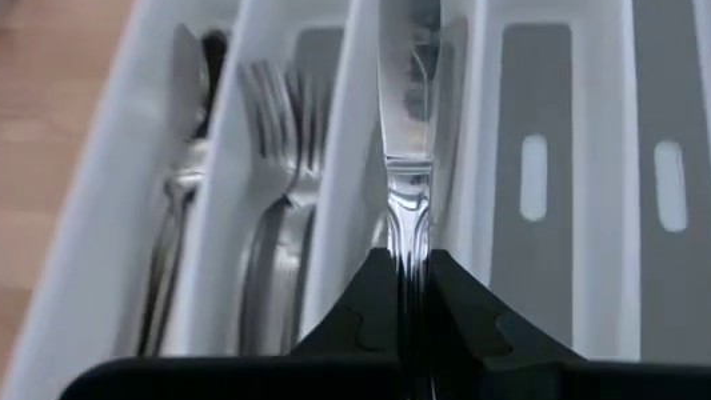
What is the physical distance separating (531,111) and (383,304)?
0.543ft

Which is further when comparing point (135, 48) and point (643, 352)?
point (135, 48)

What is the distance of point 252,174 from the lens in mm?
220

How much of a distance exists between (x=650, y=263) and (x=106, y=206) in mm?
250

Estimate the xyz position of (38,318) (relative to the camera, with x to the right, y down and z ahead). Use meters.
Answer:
(-0.140, 0.052, 0.193)

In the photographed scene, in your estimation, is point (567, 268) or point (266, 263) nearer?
point (567, 268)

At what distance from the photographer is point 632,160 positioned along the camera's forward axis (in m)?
0.177

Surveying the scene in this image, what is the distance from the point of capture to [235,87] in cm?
21.8

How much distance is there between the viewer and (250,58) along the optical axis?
22.5 cm

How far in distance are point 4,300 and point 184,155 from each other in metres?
0.148

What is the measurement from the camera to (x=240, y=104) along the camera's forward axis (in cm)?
22.0

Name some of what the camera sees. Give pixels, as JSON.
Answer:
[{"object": "slim shiny table knife", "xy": [408, 99]}]

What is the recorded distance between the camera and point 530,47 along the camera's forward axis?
0.213m

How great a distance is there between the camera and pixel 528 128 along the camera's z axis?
20.4 cm

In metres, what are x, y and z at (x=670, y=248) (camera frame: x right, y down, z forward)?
(0.129, 0.020, 0.172)

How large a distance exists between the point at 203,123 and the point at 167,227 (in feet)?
0.190

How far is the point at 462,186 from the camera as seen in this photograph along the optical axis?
19.5cm
